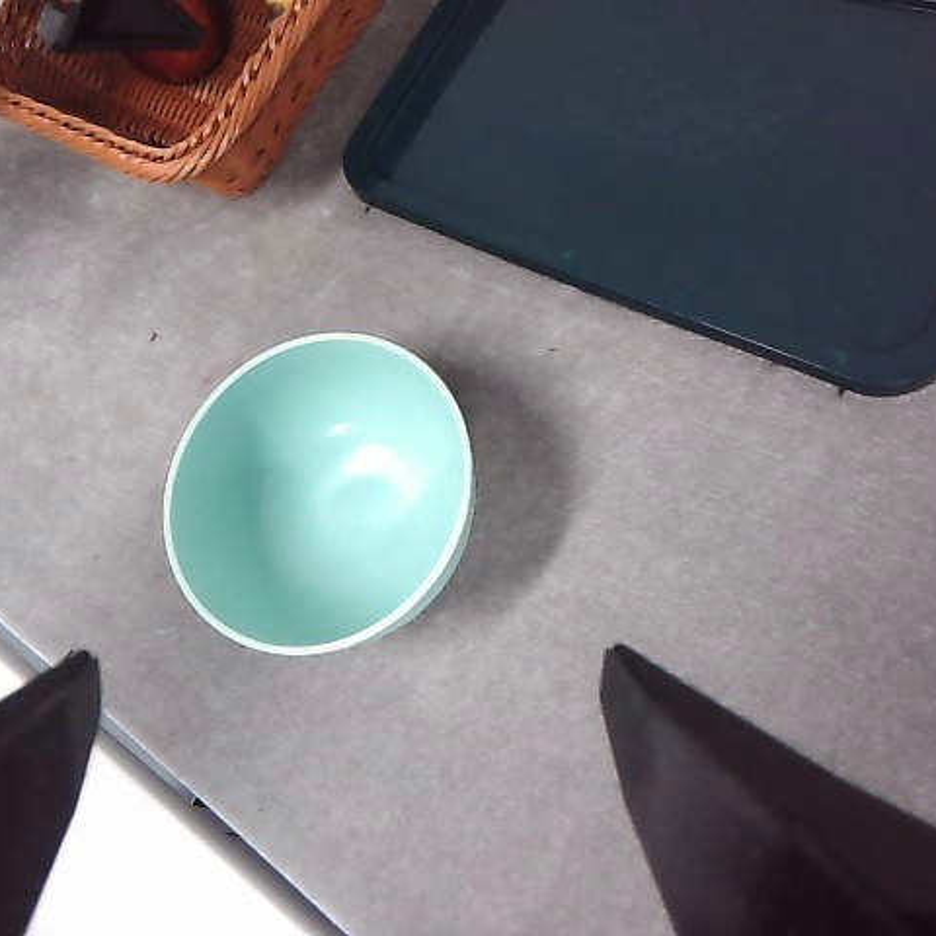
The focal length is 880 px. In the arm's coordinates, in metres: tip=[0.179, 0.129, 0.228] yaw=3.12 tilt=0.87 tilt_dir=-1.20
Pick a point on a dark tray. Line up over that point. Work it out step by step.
Dark tray: at (665, 178)
Where the gripper would land: (598, 786)
Offset right in the image ~ 0.051 m
Offset up in the image ~ 0.230 m
Image right, in the arm's axes = (cos(yaw), sin(yaw)) = (cos(3.12), sin(3.12)) = (-1.000, 0.022)
Image up, in the arm's axes = (-sin(yaw), cos(yaw)) = (-0.022, -1.000)
Move = offset right * image right + offset up * image up = 0.051 * (-1.000, 0.022) + 0.230 * (-0.022, -1.000) = (-0.056, -0.229) m
New position = tip + move = (0.179, 0.129) + (-0.056, -0.229) = (0.123, -0.100) m
Length of the move = sqrt((-0.056)**2 + (-0.229)**2) = 0.236 m
Already lined up (within 0.02 m)? 0.236 >= 0.02, so no
